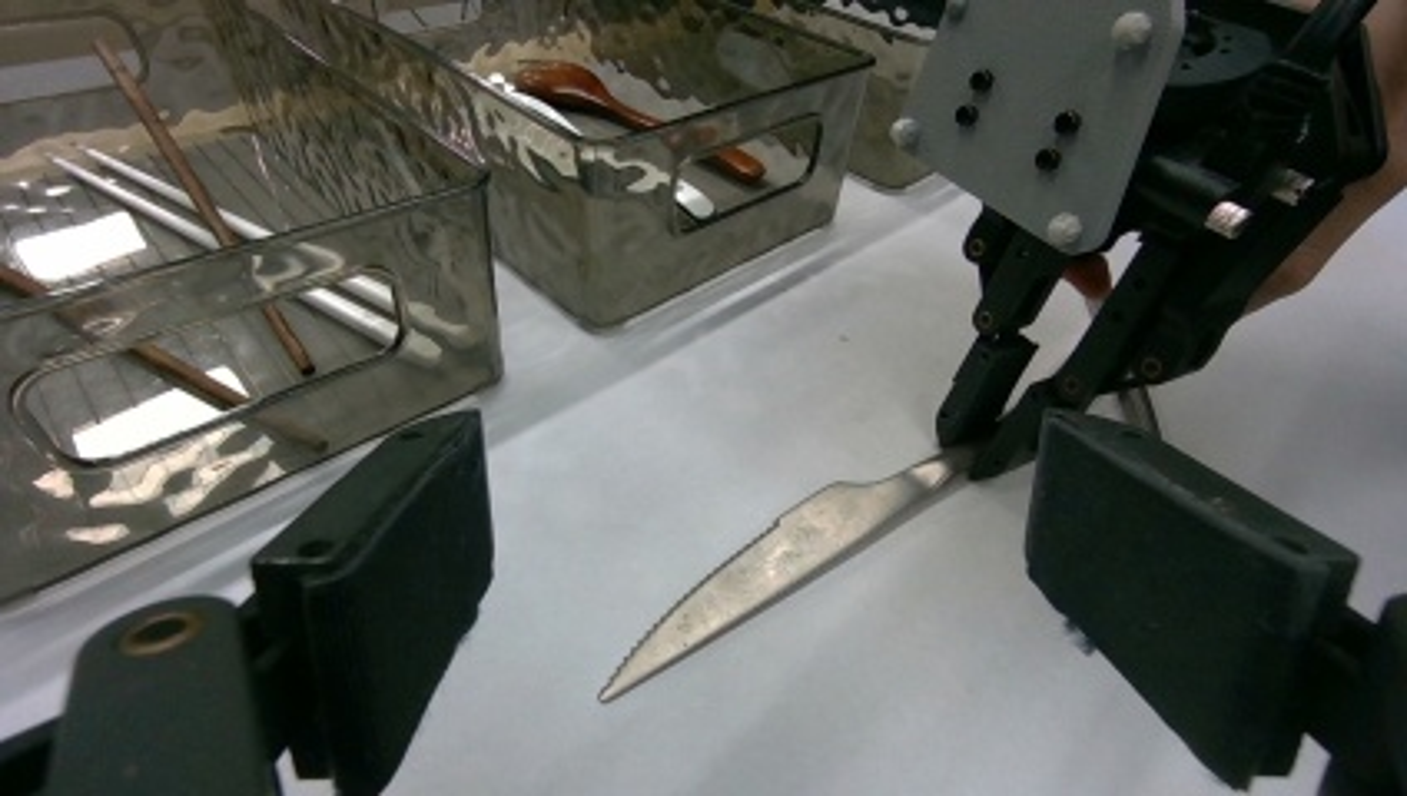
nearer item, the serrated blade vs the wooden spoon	The serrated blade.
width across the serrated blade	0.018 meters.
